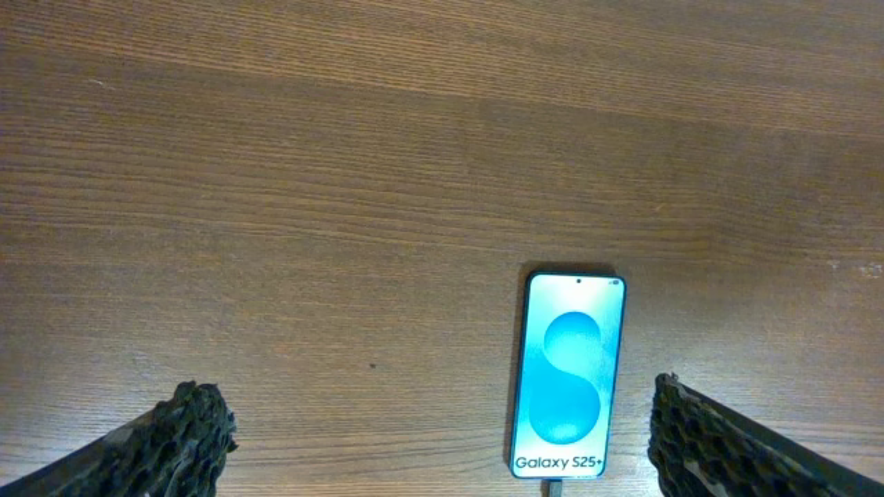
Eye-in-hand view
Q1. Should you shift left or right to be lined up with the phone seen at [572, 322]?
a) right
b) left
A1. a)

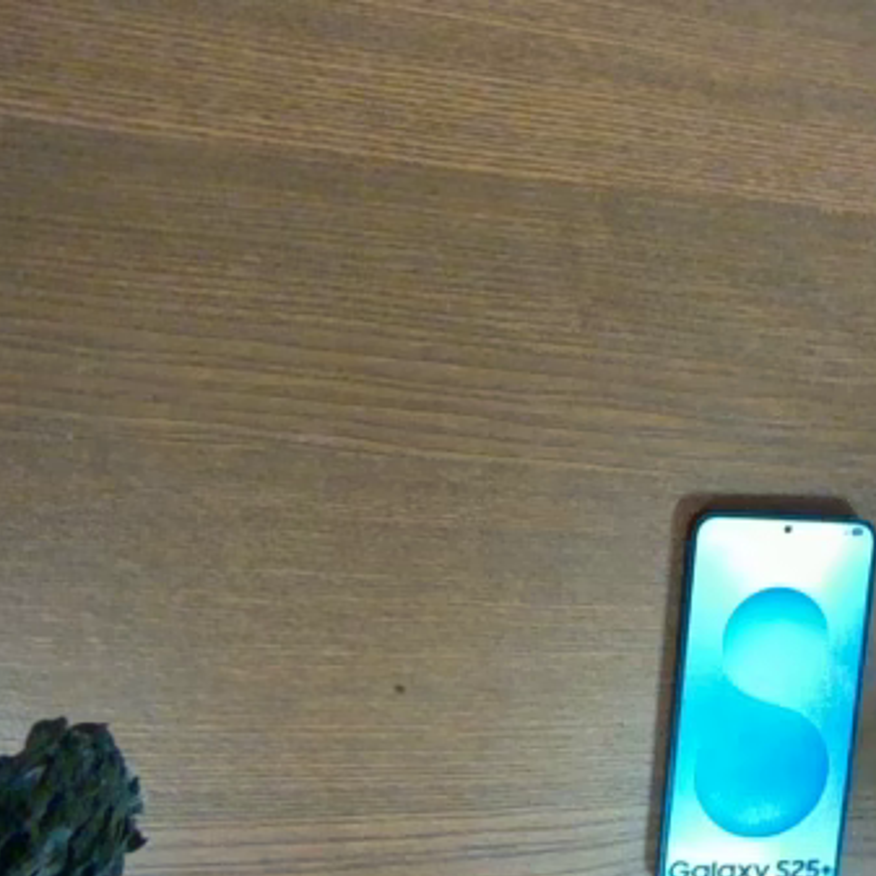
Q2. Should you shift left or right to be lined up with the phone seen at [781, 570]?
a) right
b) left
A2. a)

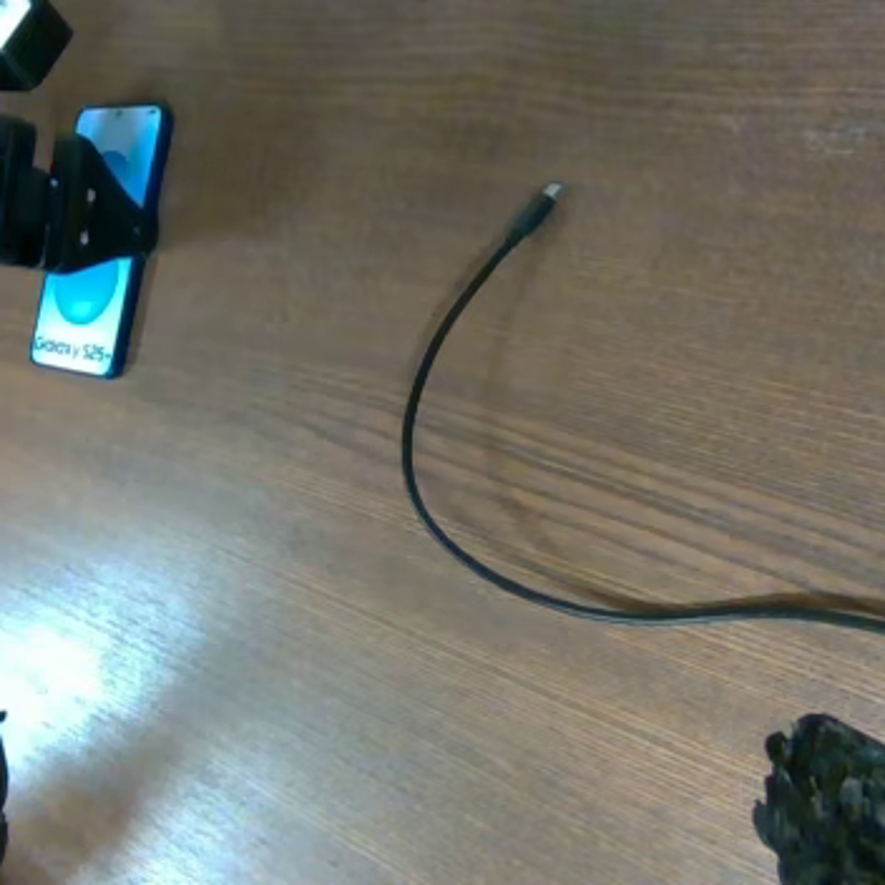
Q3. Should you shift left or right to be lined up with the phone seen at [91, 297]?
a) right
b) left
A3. b)

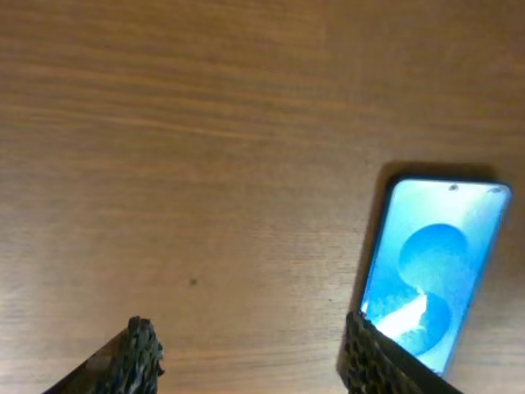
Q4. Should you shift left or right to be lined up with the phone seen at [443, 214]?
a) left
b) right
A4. b)

